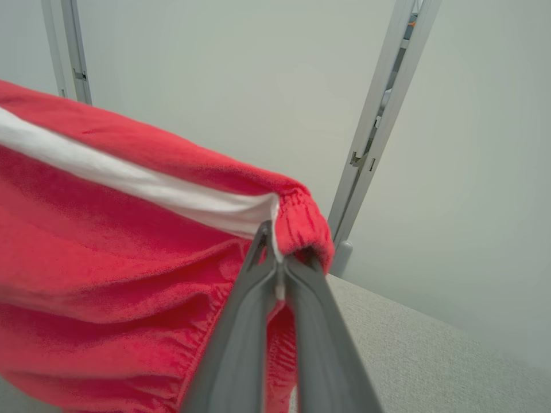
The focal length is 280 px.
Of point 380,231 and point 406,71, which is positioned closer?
point 406,71

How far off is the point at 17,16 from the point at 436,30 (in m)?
1.072

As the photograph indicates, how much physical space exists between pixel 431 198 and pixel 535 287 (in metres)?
0.325

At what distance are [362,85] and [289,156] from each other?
0.835ft

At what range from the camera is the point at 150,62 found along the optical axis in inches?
32.64

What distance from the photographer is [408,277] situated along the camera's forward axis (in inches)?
31.52

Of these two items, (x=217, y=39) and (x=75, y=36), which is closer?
(x=217, y=39)

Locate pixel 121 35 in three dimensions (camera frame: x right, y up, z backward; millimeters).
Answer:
(-463, 514, -826)

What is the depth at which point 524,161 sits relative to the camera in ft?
1.906

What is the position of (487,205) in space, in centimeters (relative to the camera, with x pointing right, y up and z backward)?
(48.3, 0.3, -64.4)

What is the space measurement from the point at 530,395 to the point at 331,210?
0.530 metres

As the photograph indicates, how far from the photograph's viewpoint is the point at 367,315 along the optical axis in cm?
46.2

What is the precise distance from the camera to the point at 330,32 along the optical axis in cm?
62.8

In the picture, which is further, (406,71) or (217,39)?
(217,39)

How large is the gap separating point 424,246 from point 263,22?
0.691 metres

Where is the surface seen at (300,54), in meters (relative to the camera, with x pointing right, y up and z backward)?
(0.060, 0.361, -0.671)

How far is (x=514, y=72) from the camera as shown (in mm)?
532

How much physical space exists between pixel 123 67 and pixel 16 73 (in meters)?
0.299

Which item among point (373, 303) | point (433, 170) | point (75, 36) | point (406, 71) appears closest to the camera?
point (373, 303)

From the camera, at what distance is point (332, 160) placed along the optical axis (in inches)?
29.73

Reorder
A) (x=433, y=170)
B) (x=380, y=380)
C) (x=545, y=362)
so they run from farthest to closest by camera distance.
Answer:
(x=545, y=362), (x=433, y=170), (x=380, y=380)

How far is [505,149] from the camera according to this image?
58.7 cm

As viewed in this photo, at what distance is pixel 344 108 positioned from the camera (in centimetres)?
68.8
